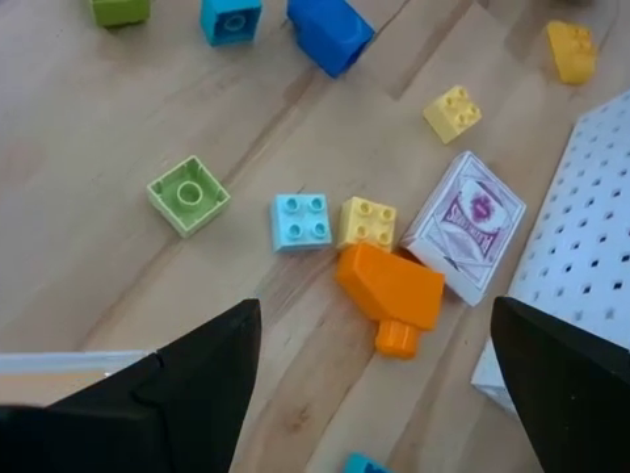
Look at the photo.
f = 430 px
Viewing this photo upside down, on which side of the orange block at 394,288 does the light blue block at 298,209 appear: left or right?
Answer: right
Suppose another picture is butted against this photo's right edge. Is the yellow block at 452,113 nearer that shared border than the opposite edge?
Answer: yes
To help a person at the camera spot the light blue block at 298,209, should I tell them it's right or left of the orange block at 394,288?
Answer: left
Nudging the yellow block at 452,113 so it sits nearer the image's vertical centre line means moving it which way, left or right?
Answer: left
